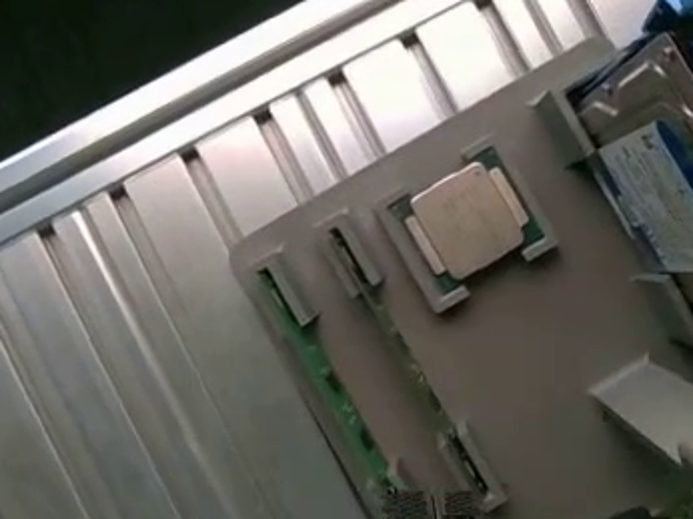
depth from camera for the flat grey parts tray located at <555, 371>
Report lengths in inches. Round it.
14 in

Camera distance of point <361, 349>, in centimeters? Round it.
37 cm

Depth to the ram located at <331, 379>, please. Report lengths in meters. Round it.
0.36 m

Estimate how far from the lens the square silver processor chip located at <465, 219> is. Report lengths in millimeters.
354 mm

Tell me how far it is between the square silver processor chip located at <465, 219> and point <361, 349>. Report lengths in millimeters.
78 mm

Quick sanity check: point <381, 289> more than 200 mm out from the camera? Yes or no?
yes

